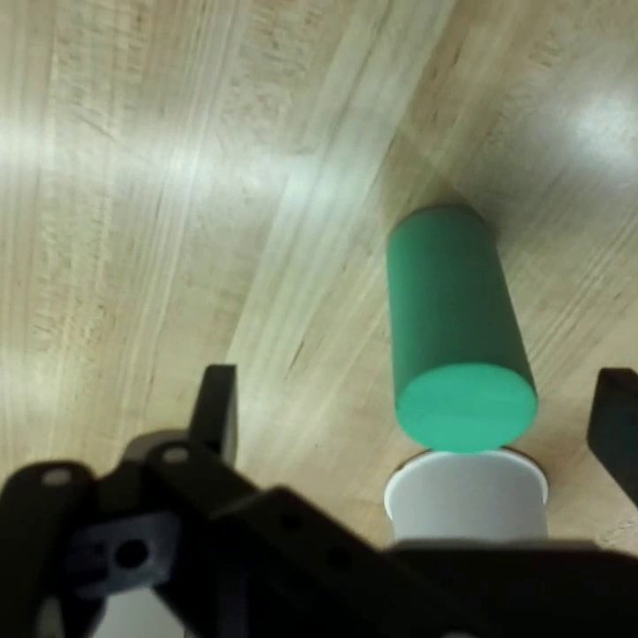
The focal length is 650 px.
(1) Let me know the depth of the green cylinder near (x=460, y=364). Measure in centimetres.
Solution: Around 16.2 centimetres.
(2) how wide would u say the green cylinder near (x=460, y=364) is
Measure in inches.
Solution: Around 1.4 inches across.
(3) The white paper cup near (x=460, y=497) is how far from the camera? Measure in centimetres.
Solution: The camera is 28.7 centimetres from the white paper cup near (x=460, y=497).
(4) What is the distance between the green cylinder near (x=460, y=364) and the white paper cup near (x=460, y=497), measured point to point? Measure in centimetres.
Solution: ~14.5 centimetres
